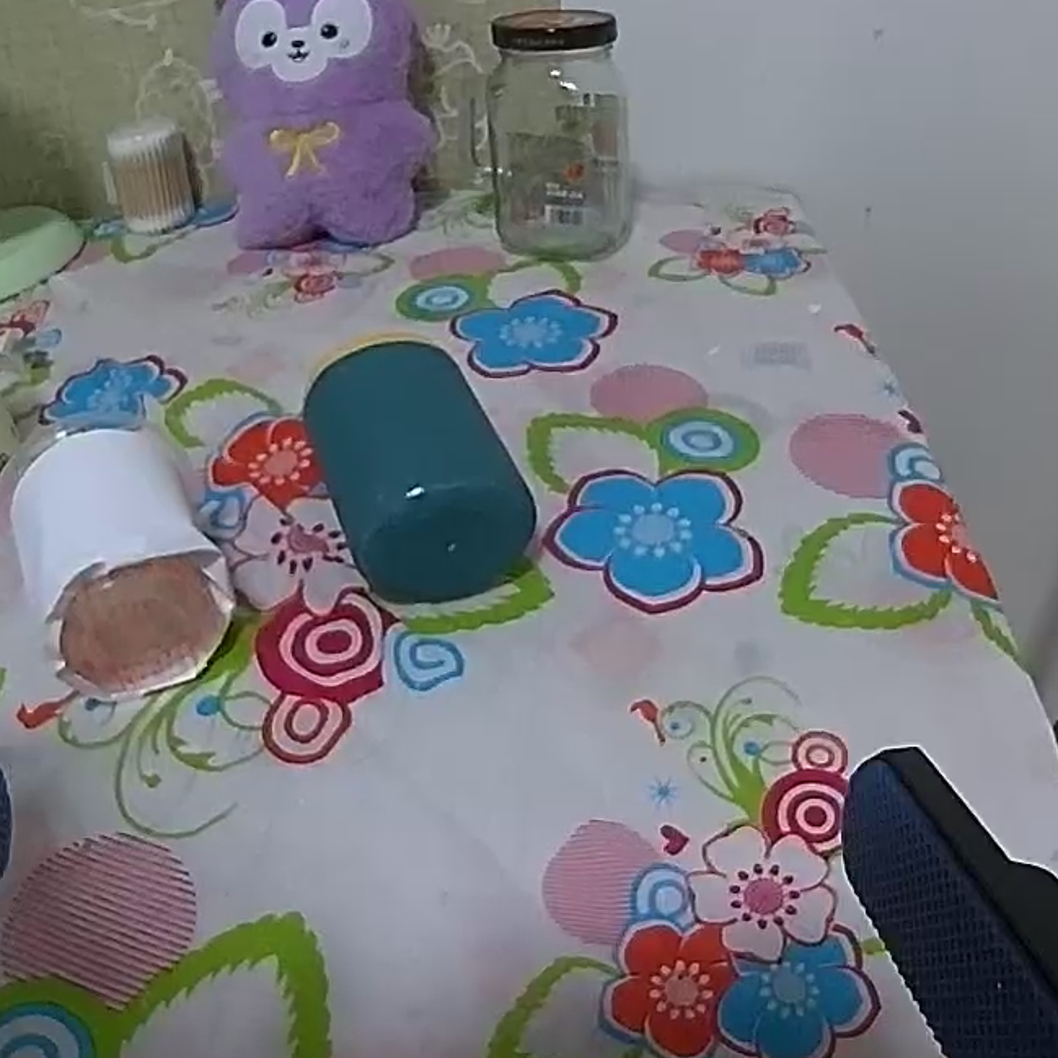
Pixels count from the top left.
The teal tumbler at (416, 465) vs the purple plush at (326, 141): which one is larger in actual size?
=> purple plush
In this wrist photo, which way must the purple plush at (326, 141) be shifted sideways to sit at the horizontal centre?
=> right
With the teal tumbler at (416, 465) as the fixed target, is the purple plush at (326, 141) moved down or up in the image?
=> down
